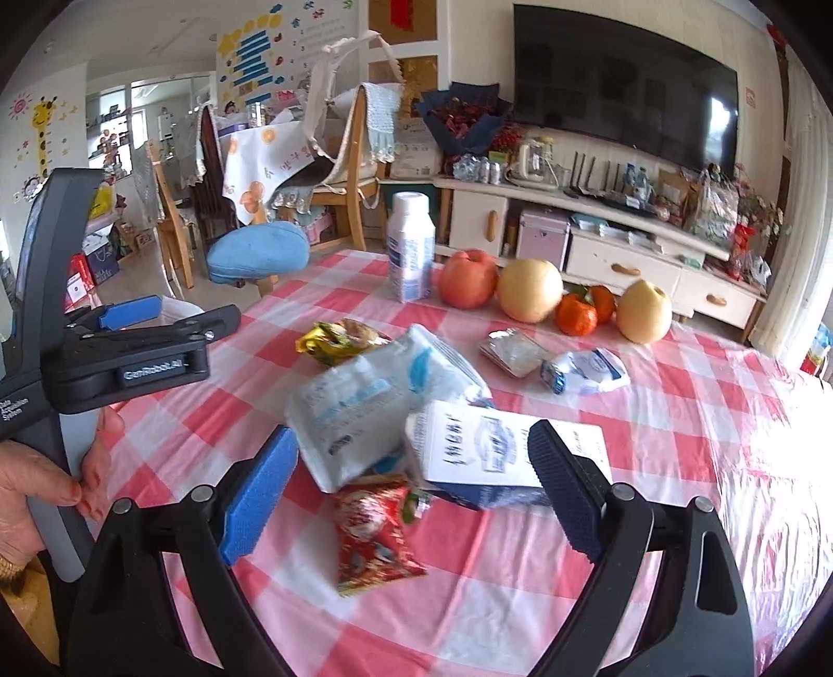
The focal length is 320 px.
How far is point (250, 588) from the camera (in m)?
0.131
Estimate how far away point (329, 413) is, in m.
0.207
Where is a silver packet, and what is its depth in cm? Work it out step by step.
Location: (512, 352)
Opposite edges: (488, 334), (537, 369)
Size in pixels = √((537 - 488)² + (369 - 334)²) = 60 px
Actual size ≈ 6.0 cm
Distance from the camera = focal length × actual size / size in pixels = 320 × 6.0 / 60 = 32.0 cm
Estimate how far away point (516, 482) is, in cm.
15.5
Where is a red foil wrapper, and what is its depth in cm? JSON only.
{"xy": [375, 537], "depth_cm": 14.9}
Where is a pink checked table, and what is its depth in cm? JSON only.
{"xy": [650, 417], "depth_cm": 23.6}
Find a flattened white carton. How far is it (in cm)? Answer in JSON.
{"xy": [499, 453], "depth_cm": 16.7}
